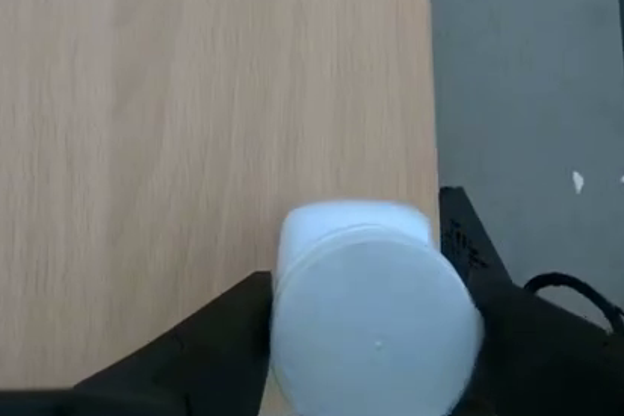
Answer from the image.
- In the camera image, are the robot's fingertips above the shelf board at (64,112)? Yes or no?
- No.
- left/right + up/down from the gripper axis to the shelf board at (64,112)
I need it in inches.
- The sideways and vertical offset from the gripper's axis to the shelf board at (64,112) is 3.9 in left and 1.1 in up.
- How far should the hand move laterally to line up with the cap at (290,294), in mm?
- Something like 16 mm left.
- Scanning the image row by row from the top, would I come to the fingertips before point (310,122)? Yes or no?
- No.
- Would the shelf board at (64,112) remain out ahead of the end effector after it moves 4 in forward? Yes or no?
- No.
